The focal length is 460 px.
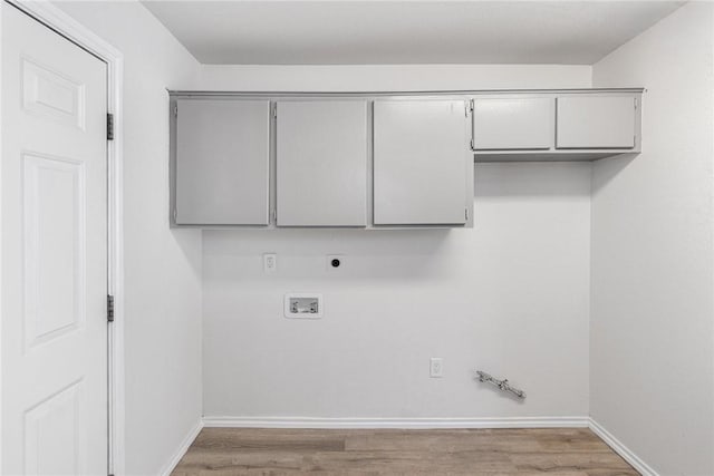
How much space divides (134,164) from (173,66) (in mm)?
771

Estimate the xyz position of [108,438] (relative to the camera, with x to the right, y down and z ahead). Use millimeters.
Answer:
(-1059, 856, 1965)

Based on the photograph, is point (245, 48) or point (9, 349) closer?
point (9, 349)

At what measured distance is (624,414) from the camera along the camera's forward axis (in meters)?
2.71

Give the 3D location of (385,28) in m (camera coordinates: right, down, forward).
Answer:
(0.15, -1.12, 2.45)

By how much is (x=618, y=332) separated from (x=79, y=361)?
2.82 meters

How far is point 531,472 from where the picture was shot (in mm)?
2564

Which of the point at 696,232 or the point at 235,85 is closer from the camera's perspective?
the point at 696,232

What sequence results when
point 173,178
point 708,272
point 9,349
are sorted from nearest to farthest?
point 9,349, point 708,272, point 173,178

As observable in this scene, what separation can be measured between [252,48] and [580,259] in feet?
8.16

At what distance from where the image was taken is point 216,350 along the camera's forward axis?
121 inches

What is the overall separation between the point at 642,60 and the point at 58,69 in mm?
2805

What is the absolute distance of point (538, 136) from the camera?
2.63m

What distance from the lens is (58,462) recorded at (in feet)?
5.31

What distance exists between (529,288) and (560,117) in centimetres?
112

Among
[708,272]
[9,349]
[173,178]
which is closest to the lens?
[9,349]

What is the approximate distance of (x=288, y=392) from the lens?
10.1 ft

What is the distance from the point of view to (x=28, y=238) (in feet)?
4.82

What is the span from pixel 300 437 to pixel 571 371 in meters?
1.85

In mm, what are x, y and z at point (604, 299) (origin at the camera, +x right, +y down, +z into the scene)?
(1565, 389, 2918)

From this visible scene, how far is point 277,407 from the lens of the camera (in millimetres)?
3090

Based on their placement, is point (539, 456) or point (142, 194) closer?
point (142, 194)

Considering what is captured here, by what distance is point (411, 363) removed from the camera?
3.09m
